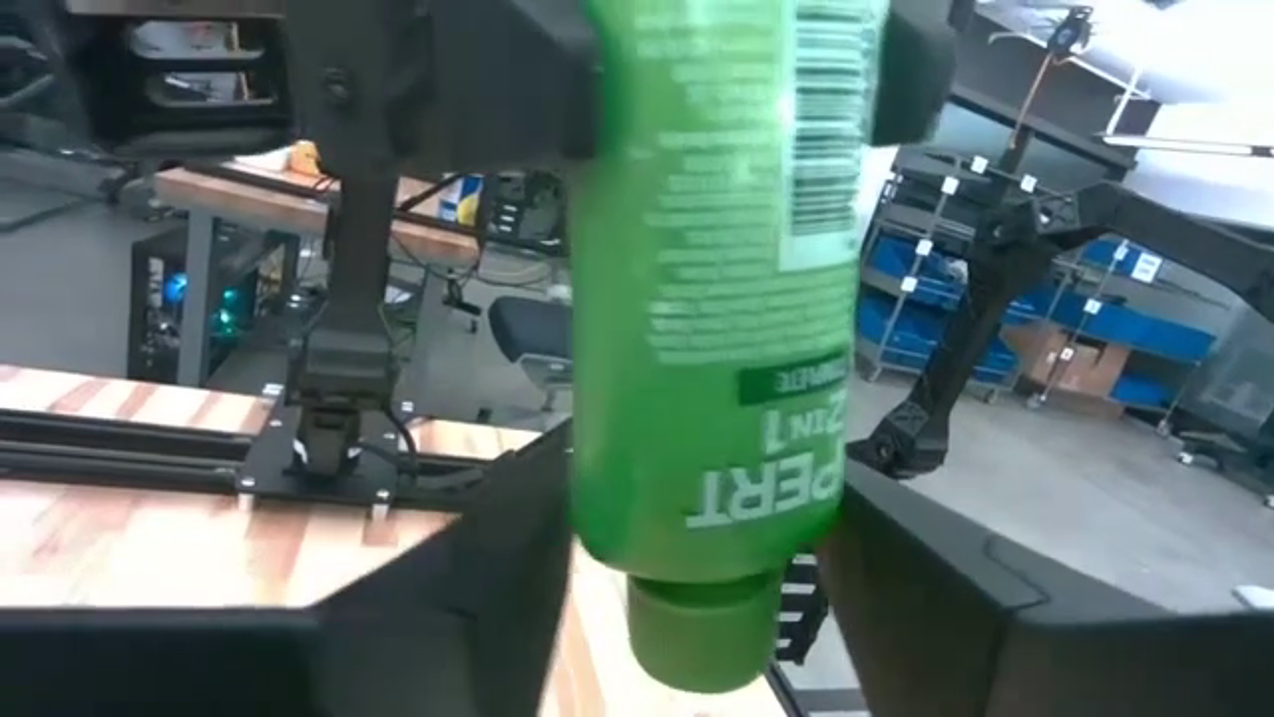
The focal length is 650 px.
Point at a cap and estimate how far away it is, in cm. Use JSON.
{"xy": [701, 626], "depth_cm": 8.1}
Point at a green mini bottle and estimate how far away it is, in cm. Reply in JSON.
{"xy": [713, 222], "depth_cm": 6.5}
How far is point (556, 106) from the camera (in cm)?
6.4
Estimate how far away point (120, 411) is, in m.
0.626
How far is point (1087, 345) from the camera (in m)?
5.151
